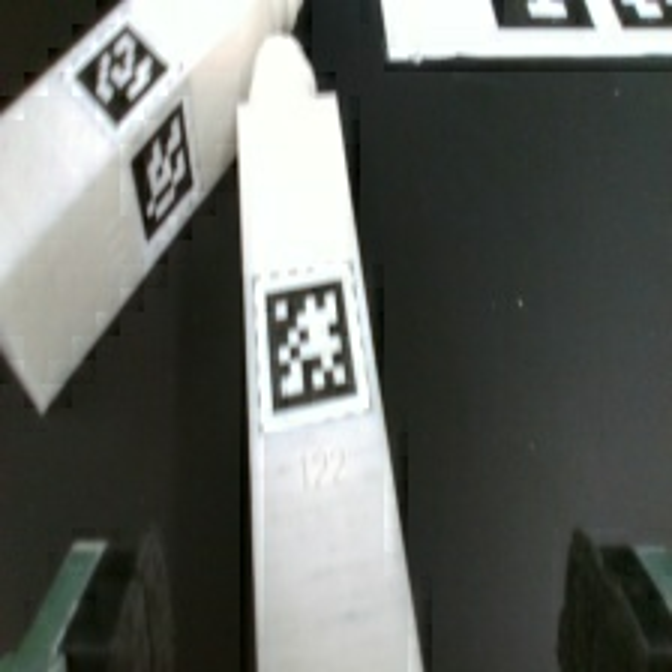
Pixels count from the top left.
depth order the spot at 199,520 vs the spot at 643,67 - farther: spot at 643,67
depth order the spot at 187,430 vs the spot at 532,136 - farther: spot at 532,136
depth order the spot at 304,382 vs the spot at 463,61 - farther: spot at 463,61
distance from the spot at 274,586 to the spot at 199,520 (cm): 4.4
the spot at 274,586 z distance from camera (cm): 9.2
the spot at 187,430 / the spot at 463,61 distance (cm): 14.4
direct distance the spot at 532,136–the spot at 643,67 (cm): 6.6
